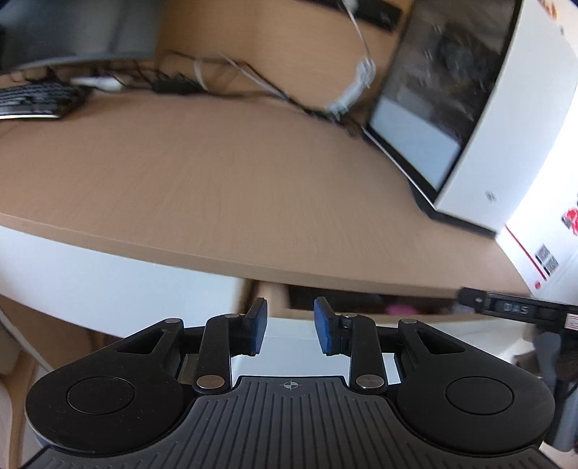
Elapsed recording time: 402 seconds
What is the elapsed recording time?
The elapsed recording time is 402 seconds.
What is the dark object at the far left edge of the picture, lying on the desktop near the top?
It looks like a black computer keyboard.
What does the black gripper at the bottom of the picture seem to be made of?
It seems to be made of black plastic.
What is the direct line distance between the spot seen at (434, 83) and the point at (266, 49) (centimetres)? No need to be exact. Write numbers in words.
Thirty-nine centimetres.
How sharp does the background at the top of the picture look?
Blurry and out of focus
